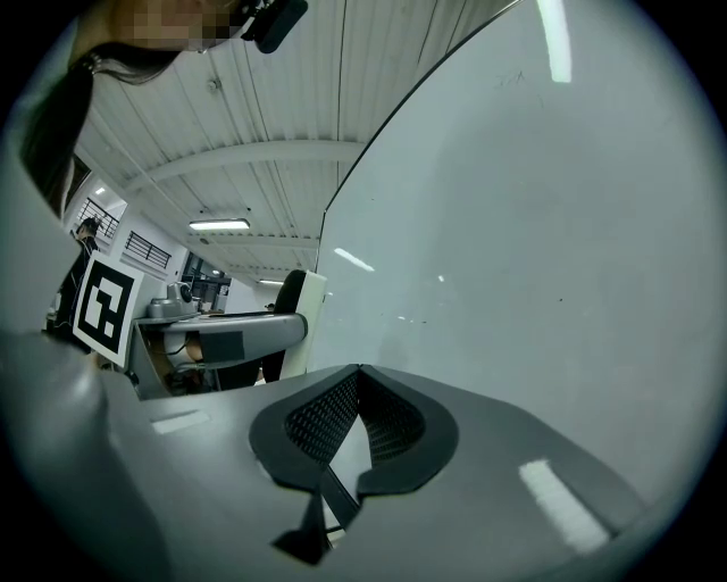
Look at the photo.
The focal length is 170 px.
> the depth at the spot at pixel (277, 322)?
11.1cm
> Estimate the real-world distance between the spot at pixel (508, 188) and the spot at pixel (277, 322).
21.5cm
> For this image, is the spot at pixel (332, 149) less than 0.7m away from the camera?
No
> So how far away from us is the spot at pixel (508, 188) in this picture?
11.0cm
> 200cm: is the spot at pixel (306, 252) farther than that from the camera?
Yes
